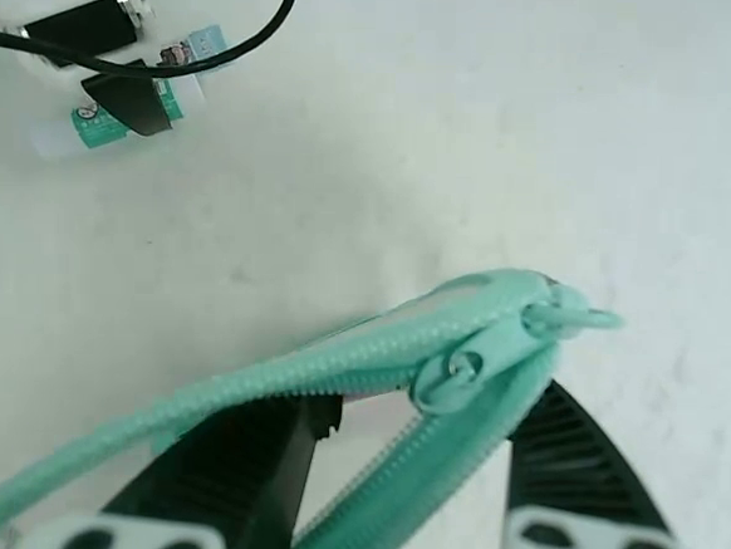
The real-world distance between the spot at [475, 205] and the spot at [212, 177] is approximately 13.7 cm.
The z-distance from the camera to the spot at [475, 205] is 29.7 cm.
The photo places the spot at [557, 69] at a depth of 30.3 cm.
